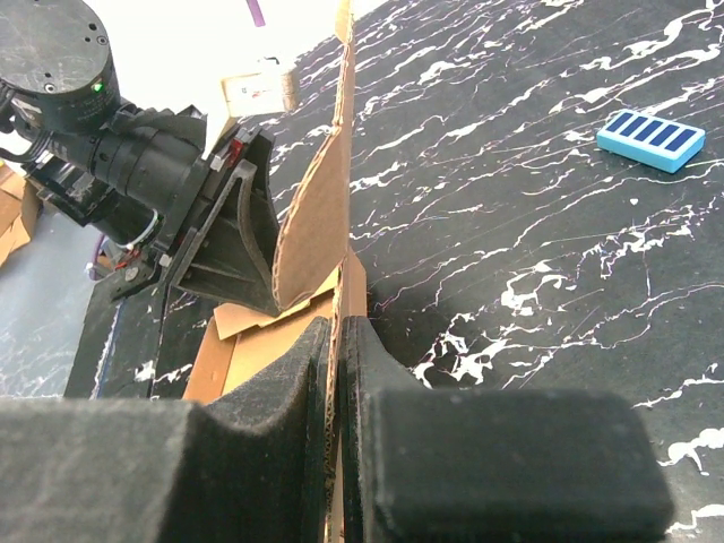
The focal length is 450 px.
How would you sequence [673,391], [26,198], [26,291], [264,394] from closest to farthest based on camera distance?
[264,394]
[673,391]
[26,291]
[26,198]

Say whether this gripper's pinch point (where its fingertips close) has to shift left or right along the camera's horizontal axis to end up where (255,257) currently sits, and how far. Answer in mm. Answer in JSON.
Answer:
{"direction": "left", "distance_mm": 66}

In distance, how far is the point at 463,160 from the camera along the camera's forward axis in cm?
38.7

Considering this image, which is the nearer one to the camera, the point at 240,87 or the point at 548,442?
the point at 548,442

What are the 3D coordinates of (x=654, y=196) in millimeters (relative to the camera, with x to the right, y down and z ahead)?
(189, -51, 285)

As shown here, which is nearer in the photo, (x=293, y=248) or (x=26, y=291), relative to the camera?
(x=293, y=248)

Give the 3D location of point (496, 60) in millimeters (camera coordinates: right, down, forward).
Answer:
(136, -219, 450)

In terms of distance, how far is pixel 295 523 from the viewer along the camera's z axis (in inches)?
3.01

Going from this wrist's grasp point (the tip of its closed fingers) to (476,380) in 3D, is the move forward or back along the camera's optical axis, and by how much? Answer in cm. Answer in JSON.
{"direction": "forward", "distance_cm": 11.9}

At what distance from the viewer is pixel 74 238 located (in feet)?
2.266

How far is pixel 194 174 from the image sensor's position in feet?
0.895

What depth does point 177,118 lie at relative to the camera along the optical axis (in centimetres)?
29.1

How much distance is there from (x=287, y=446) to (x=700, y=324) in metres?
0.250

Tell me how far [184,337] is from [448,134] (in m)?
0.314

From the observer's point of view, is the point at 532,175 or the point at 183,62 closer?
the point at 532,175

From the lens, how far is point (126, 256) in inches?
21.90

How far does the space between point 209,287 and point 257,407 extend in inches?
10.44

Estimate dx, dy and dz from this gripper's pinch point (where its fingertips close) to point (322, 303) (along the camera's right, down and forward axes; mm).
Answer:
(-23, 5, 195)

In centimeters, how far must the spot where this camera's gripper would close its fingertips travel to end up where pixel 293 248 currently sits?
3.0

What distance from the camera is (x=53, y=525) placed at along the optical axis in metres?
0.029

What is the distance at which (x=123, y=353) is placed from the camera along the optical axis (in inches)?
17.85

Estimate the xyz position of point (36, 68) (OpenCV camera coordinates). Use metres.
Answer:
(-0.153, -0.097, 0.206)

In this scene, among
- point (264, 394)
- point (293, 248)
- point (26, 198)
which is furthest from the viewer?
point (26, 198)

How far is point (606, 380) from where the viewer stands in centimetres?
23.6

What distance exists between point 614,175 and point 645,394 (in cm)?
15.7

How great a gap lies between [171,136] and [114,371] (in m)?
0.272

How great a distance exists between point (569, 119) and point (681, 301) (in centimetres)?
18.2
